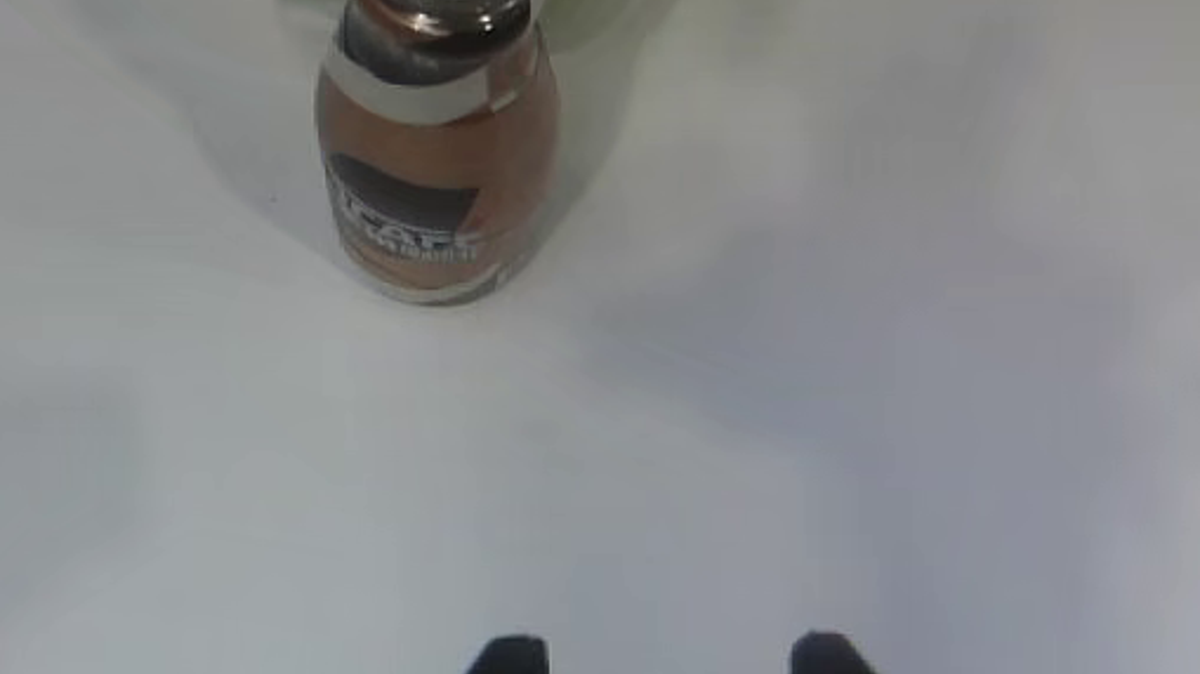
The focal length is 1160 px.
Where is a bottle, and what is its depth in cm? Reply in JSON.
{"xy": [439, 86], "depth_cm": 23.2}
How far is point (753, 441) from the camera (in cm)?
35.4
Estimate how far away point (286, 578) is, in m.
0.321
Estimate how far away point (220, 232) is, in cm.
33.7
